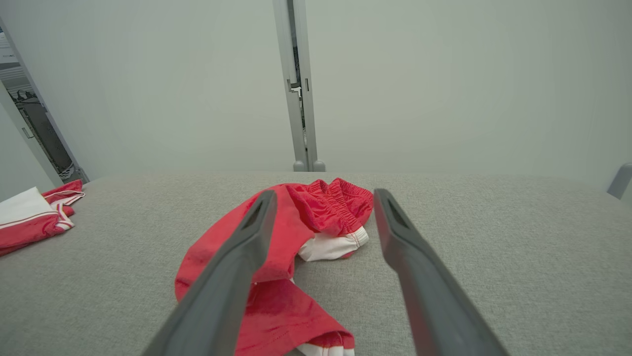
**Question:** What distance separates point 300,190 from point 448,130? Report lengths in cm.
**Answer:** About 57.5 cm.

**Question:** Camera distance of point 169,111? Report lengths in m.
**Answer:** Somewhere near 0.819 m.

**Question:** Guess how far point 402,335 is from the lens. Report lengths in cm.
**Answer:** The depth is 19.7 cm.

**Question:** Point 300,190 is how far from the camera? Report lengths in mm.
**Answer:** It's 305 mm away.

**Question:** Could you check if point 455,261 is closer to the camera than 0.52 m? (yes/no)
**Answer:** yes

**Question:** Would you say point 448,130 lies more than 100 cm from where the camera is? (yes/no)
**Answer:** no

